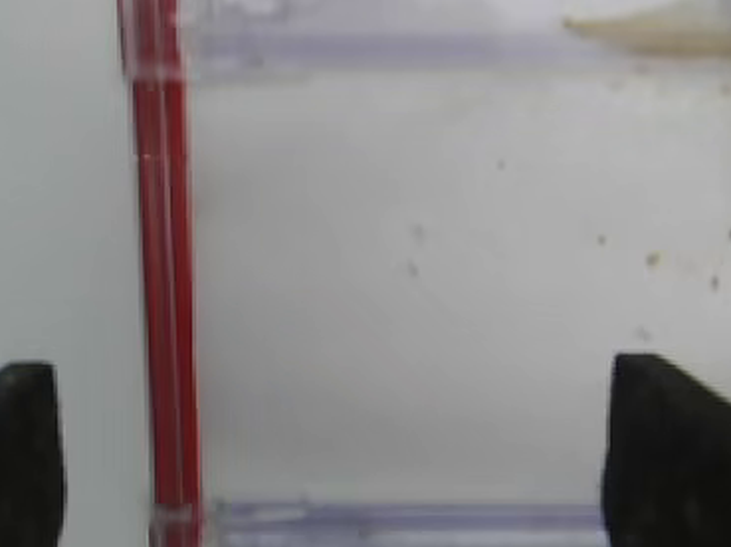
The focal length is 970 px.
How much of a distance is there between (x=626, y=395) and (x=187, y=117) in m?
0.119

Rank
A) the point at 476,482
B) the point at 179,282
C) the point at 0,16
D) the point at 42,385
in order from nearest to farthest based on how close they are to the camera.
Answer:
the point at 42,385 < the point at 0,16 < the point at 179,282 < the point at 476,482

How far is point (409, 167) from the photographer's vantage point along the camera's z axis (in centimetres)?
20.6

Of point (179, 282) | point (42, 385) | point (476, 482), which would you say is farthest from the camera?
point (476, 482)

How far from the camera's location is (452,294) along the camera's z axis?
217mm

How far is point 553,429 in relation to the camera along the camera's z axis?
0.758ft

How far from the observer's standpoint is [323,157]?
0.204 meters

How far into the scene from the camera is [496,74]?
19.9 centimetres

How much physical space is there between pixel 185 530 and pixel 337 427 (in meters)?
0.046

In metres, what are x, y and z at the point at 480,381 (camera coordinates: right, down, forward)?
(0.026, 0.025, 0.226)

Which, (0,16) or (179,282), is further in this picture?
(179,282)

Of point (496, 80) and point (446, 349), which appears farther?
point (446, 349)

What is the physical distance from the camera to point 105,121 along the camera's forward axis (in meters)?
0.200

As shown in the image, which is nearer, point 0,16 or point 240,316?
point 0,16

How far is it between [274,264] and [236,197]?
0.017 meters

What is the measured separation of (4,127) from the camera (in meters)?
0.199

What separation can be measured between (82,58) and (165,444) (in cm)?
9.1

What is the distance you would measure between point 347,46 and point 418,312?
6.2cm

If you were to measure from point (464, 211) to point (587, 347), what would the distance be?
44mm

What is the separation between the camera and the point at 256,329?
0.219 metres

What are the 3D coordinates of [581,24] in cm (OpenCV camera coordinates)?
(4.4, -5.0, 19.6)

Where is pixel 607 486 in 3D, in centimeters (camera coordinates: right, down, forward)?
(3.0, 2.6, 12.3)

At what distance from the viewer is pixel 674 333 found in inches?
8.78
